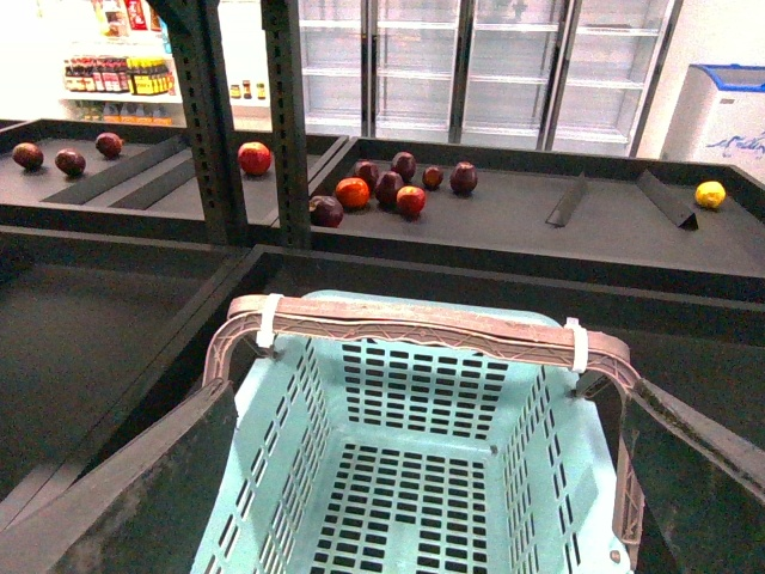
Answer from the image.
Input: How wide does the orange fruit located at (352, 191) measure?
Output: 9 cm
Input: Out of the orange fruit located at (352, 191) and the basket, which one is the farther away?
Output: the orange fruit
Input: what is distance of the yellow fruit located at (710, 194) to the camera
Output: 127 cm
